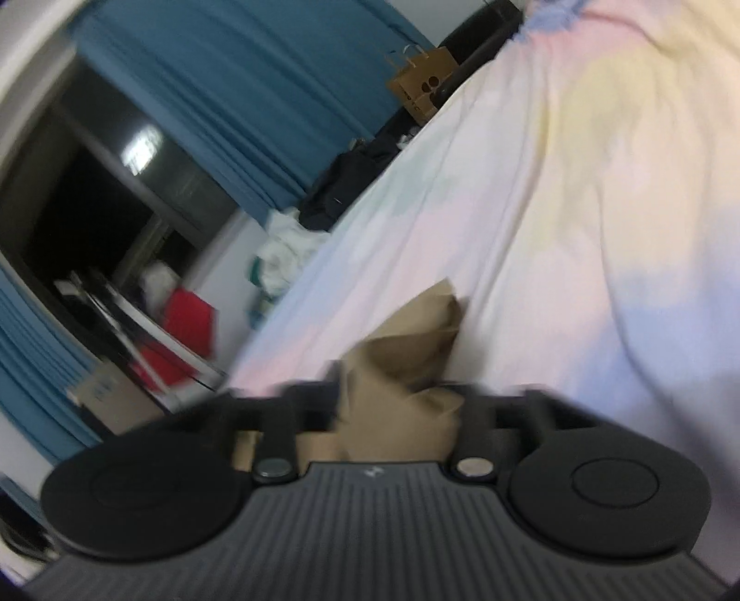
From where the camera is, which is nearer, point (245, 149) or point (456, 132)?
point (456, 132)

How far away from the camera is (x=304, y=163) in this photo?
4.821ft

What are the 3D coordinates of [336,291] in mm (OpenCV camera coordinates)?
(-39, 1, 340)

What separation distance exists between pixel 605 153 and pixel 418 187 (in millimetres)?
219

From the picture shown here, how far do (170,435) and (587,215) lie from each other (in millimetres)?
201

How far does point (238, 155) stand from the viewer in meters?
1.339

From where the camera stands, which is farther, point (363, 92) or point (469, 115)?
point (363, 92)

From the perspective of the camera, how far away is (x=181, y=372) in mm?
1069

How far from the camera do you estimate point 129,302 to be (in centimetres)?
85.2

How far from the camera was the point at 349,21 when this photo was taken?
4.631 ft

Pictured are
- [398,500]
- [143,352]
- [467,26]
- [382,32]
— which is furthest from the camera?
[382,32]

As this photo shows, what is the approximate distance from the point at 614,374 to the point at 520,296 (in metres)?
0.070

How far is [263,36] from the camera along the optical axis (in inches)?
50.37

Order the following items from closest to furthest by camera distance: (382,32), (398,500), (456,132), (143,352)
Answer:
(398,500), (456,132), (143,352), (382,32)

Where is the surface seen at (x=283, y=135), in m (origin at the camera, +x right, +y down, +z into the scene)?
(-0.421, -0.704, 1.418)

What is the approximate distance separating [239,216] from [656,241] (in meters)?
1.602

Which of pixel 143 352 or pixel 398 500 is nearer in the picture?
pixel 398 500

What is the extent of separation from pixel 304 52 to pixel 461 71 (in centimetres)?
94.1

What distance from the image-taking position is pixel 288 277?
103.4cm

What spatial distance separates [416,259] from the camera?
26.8cm

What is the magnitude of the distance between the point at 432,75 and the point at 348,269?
54.40 inches

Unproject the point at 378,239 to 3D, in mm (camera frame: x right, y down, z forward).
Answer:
(2, -52, 352)

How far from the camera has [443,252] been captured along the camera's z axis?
0.805 ft
